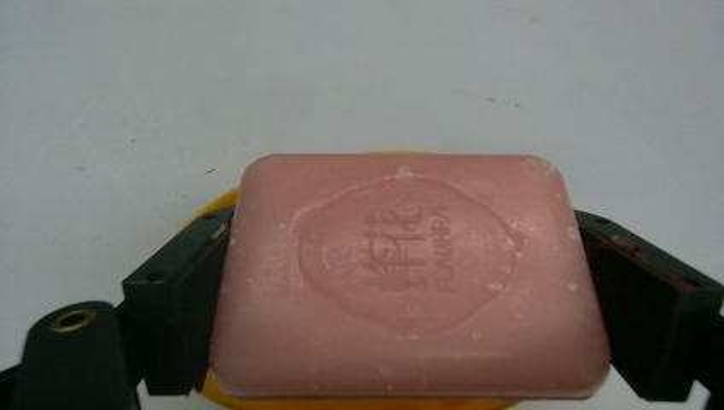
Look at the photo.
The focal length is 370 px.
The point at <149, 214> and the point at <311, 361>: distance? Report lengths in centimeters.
13 centimeters

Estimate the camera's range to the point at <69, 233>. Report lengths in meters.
0.16 meters

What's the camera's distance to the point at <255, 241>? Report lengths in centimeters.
8 centimeters

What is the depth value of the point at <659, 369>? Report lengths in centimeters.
7 centimeters

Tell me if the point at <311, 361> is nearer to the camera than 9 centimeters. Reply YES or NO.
YES

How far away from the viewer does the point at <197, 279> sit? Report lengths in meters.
0.07 meters

